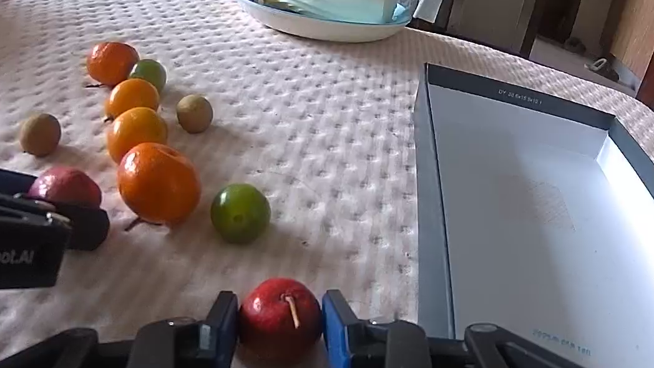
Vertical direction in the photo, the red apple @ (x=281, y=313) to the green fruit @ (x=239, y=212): up.
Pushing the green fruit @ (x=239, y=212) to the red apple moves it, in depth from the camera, closer
